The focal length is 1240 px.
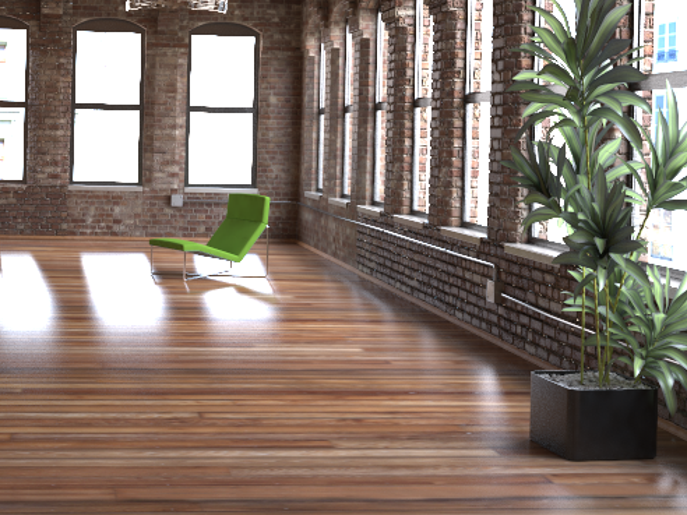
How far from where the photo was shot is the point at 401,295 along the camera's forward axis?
10945 millimetres

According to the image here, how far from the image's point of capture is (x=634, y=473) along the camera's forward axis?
5.37 metres

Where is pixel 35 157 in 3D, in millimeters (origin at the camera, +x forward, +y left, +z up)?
(15355, 3894, 1259)

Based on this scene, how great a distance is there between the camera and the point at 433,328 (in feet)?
30.0

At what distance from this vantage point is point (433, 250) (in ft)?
33.0

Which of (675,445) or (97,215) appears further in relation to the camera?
(97,215)

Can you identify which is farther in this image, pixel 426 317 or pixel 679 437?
pixel 426 317

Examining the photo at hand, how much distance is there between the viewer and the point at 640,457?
18.4 feet

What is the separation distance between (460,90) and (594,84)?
4.46 metres

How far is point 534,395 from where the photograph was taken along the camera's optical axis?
582 centimetres

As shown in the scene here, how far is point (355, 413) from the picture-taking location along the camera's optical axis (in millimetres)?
6246

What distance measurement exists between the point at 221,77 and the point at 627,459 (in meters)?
11.2

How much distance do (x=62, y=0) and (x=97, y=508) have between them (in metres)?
11.6

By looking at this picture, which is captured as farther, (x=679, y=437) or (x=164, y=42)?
(x=164, y=42)

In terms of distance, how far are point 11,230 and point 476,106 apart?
310 inches

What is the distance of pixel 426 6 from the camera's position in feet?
33.4

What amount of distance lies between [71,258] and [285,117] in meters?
4.02

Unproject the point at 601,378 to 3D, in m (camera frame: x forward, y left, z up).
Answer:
(5.69, -1.13, -0.53)

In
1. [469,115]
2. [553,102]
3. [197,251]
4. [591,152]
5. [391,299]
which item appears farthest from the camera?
[197,251]

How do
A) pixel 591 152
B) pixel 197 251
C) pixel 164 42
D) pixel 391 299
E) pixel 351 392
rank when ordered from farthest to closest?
pixel 164 42 > pixel 197 251 > pixel 391 299 > pixel 351 392 > pixel 591 152

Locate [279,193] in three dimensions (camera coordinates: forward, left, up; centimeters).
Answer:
(1607, 82, 83)

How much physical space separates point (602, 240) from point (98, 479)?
2279 millimetres

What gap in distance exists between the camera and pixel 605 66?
17.6 ft
